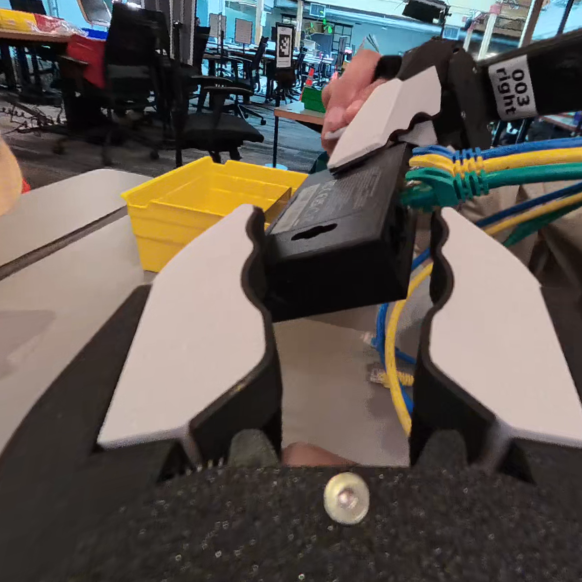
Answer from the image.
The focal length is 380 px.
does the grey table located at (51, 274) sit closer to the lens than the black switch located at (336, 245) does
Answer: Nope
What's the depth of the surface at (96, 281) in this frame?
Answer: 0.488 m, roughly.
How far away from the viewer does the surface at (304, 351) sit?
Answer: About 0.405 m.
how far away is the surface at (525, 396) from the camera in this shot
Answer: Close to 0.063 m.
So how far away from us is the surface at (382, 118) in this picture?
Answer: About 0.164 m from the camera.
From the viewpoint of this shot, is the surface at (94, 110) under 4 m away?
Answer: Yep
